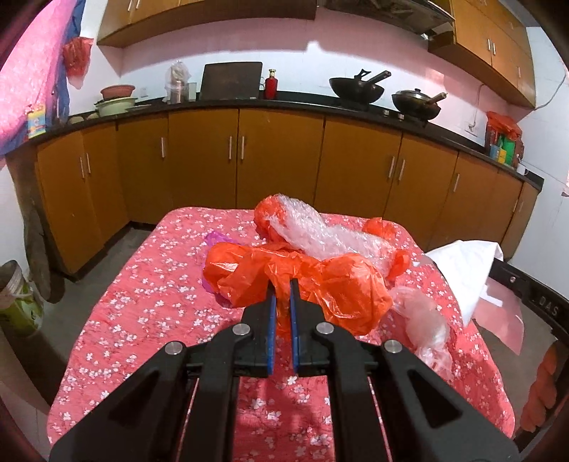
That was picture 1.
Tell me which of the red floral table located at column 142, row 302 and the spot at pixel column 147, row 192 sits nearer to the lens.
The red floral table located at column 142, row 302 is closer to the camera.
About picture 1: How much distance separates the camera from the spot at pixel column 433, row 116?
Depth: 945 mm.
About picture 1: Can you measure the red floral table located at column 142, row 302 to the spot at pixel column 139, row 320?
30 mm
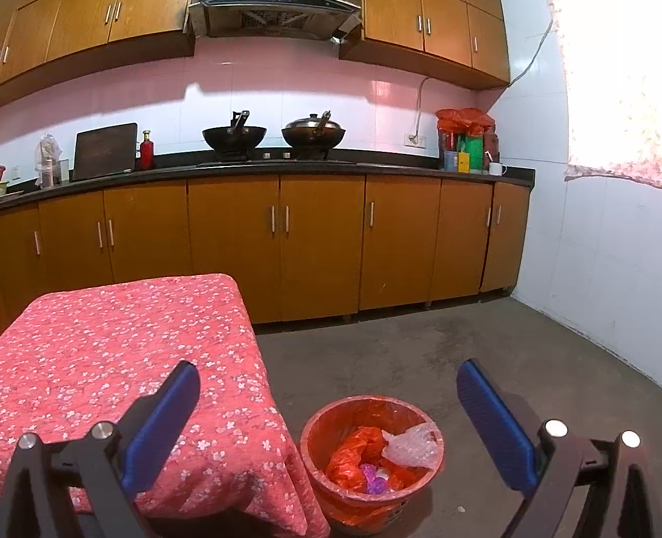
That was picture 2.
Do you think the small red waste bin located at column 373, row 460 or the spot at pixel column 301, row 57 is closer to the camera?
Going with the small red waste bin located at column 373, row 460.
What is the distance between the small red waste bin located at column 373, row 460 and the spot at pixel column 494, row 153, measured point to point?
That's roughly 1998 mm.
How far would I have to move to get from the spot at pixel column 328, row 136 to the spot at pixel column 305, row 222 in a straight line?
It comes to 457 mm.
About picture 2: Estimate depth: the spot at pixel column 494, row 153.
It's 1815 mm away.
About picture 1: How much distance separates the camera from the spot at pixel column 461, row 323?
The depth is 226 mm.
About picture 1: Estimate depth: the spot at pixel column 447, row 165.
Roughly 888 mm.
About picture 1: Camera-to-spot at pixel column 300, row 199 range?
It's 1057 mm away.
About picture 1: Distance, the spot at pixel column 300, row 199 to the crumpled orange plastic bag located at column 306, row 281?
That's roughly 956 mm.
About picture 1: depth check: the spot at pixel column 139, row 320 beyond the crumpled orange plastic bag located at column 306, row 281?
yes
